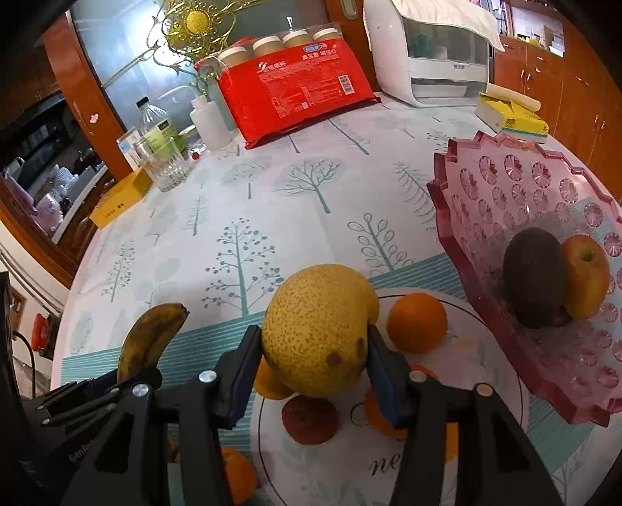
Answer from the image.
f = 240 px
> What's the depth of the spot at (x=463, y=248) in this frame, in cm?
Approximately 11.4 centimeters.
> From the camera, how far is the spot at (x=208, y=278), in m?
Its depth is about 0.230 meters.
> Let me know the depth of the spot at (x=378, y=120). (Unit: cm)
It's 35.9 centimeters away.
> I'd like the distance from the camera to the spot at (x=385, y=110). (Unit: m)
0.388 meters or so.
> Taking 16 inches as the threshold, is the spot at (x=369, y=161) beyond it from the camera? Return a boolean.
false
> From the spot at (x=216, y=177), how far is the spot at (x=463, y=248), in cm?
37.4 centimeters
